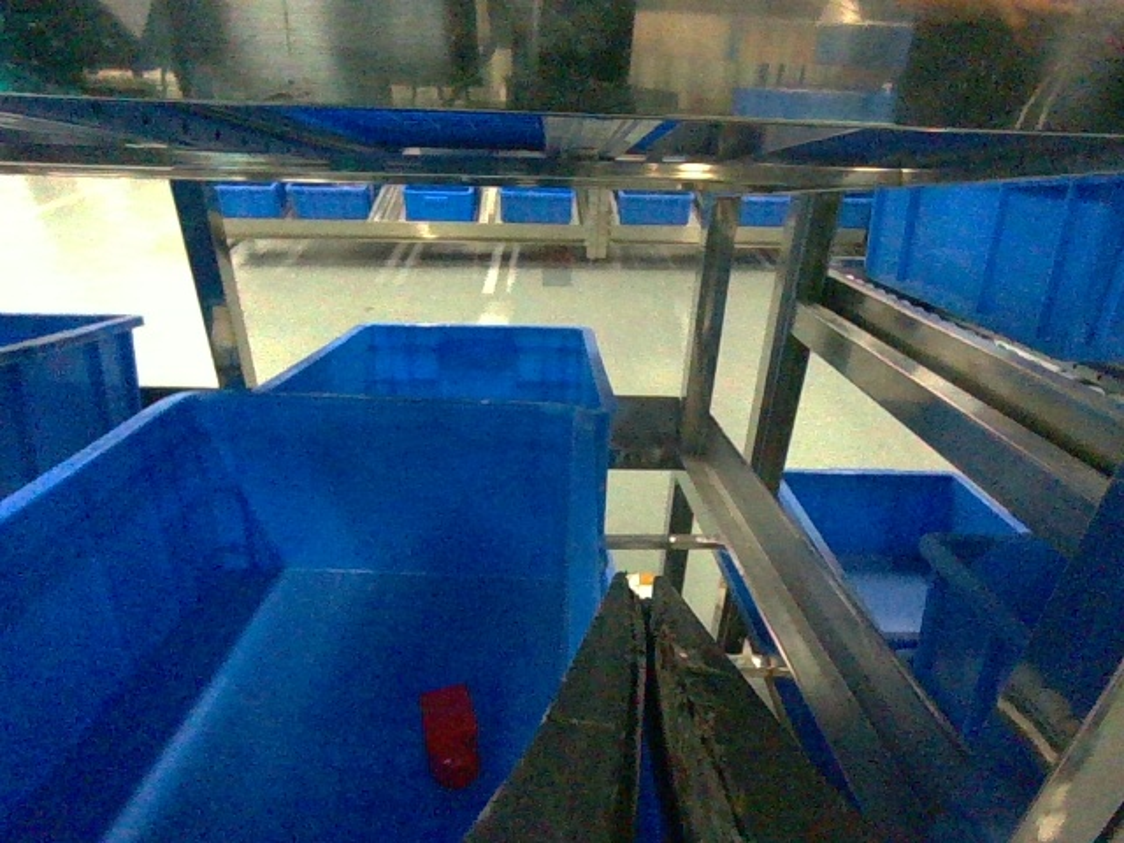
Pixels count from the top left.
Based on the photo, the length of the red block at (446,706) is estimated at 5.8 cm.
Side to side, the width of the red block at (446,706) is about 3.1 cm.
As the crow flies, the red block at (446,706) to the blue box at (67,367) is 71.1 cm.
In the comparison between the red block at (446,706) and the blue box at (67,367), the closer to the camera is the red block.
